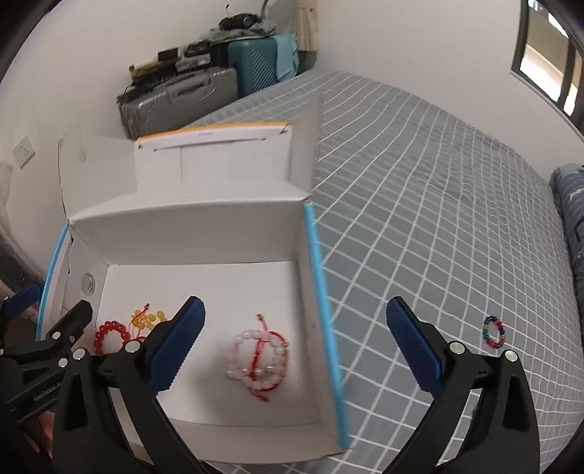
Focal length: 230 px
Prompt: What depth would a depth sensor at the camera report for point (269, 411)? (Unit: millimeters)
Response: 199mm

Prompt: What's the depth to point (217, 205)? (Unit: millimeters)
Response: 218mm

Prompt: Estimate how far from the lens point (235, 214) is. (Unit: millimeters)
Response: 230mm

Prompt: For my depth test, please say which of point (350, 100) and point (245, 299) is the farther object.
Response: Point (350, 100)

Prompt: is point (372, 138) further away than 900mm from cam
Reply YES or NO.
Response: NO

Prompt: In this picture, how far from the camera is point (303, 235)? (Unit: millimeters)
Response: 244mm

